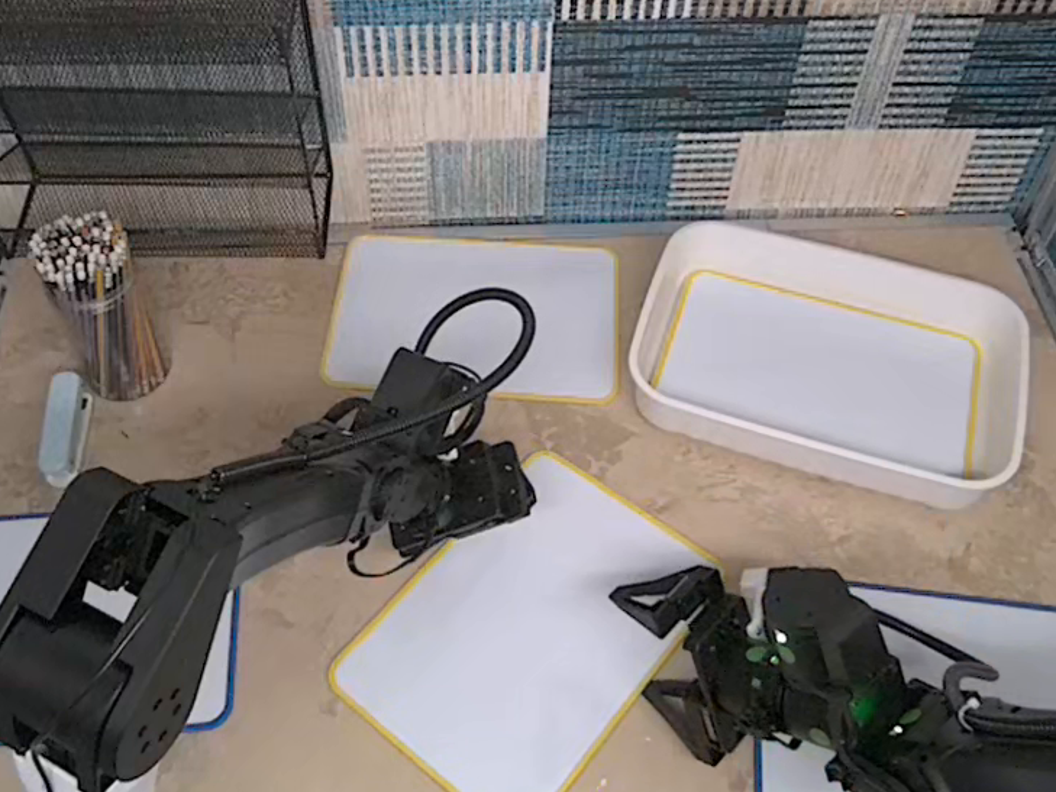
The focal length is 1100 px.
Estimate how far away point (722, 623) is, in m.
0.80
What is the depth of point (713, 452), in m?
1.04
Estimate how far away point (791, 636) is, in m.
0.70
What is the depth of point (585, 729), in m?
0.88
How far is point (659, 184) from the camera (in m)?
1.23
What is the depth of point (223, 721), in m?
0.90
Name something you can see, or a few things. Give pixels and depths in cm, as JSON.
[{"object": "black mesh shelf rack", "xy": [158, 80], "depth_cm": 111.5}, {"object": "pencil cup holder", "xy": [81, 258], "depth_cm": 95.9}]
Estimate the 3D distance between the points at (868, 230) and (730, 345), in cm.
26.2
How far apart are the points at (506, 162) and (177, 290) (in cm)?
38.4
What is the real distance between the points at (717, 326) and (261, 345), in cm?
47.3
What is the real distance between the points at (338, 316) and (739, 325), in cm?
42.0
